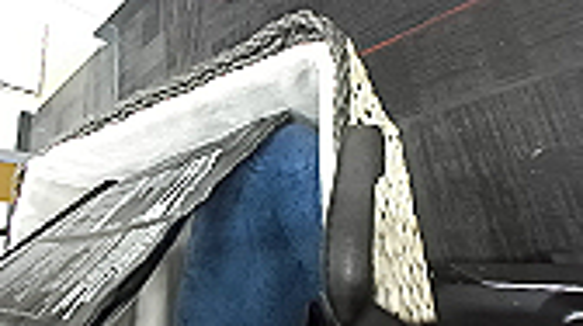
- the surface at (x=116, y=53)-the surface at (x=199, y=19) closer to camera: the surface at (x=199, y=19)
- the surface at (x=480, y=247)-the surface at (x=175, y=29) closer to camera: the surface at (x=480, y=247)
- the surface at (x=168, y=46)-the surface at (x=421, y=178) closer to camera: the surface at (x=421, y=178)
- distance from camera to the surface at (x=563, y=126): 0.60 metres
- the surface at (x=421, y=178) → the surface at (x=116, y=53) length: 2.09 metres
